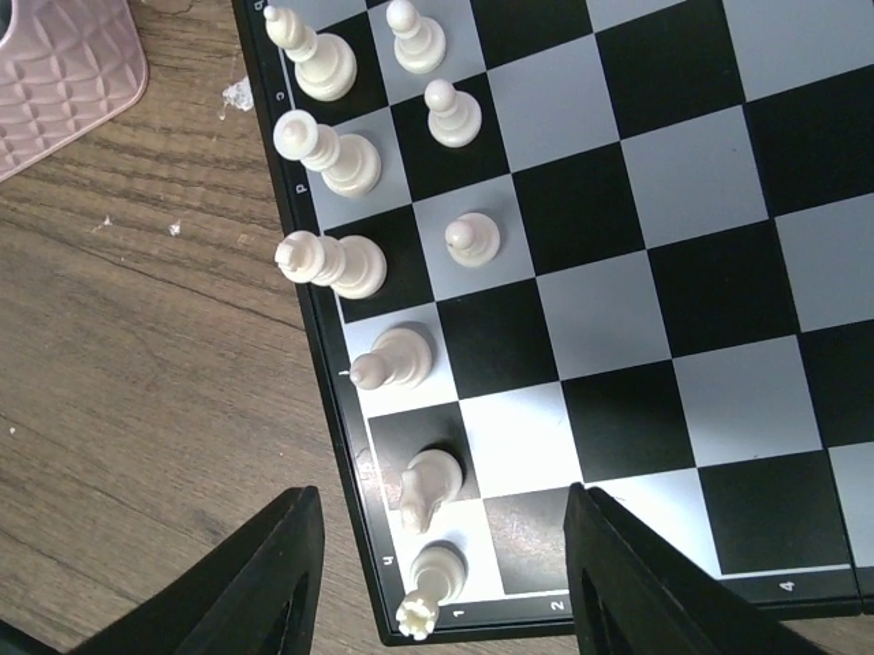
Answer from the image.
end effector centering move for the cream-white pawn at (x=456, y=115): Right by 0.00 metres, up by 0.06 metres
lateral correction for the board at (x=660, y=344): Right
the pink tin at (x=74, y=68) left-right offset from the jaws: Left by 0.13 metres
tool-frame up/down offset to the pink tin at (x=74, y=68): Up by 0.08 metres
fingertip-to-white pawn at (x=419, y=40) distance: 0.13 metres
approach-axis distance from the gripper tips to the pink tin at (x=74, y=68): 0.13 metres
